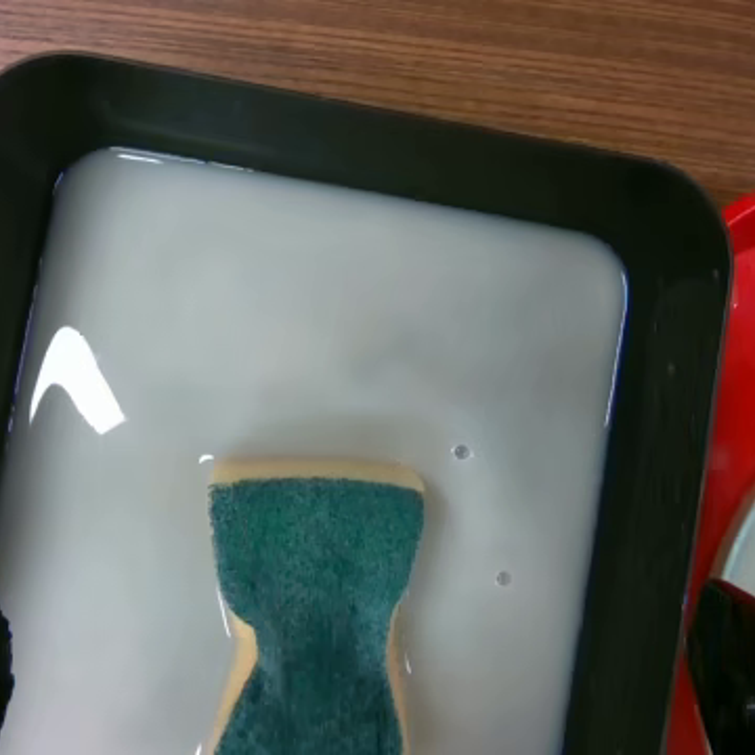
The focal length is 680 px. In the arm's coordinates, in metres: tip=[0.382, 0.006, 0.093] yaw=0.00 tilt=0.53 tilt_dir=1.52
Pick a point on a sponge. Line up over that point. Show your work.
Sponge: at (317, 521)
Where the gripper would land: (335, 536)
Offset right in the image ≈ -0.004 m
Offset up in the image ≈ 0.004 m
Image right, in the arm's axes = (cos(yaw), sin(yaw)) = (cos(0.00), sin(0.00)) = (1.000, 0.000)
Image up, in the arm's axes = (-sin(yaw), cos(yaw)) = (0.000, 1.000)
Move = offset right × image right + offset up × image up = -0.004 × (1.000, 0.000) + 0.004 × (0.000, 1.000) = (-0.004, 0.004) m
Goal = tip + move = (0.382, 0.006) + (-0.004, 0.004) = (0.378, 0.010) m
Length of the move = √((-0.004)² + 0.004²) = 0.006 m
Already lined up (within 0.02 m)? 0.006 < 0.02, so yes
